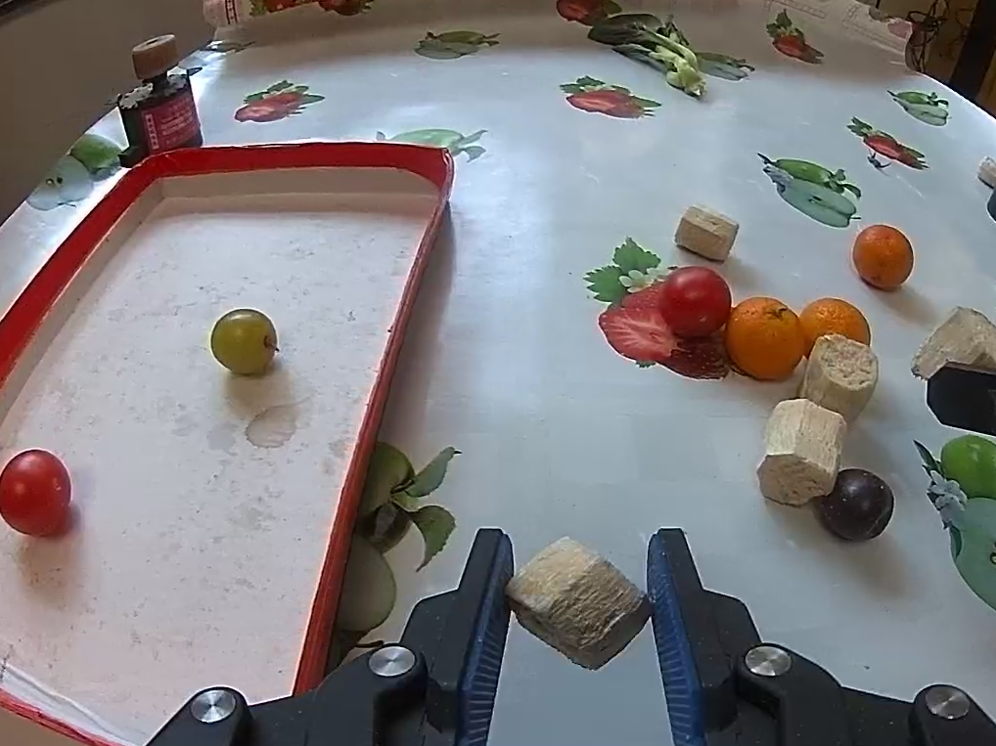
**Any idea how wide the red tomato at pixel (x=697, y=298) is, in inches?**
About 1.2in across.

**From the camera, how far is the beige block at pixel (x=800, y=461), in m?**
Looks like 0.192m.

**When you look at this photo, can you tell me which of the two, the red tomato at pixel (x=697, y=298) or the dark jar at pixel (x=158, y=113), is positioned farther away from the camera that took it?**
It's the dark jar.

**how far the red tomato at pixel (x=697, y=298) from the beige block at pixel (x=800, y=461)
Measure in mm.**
About 86mm apart.

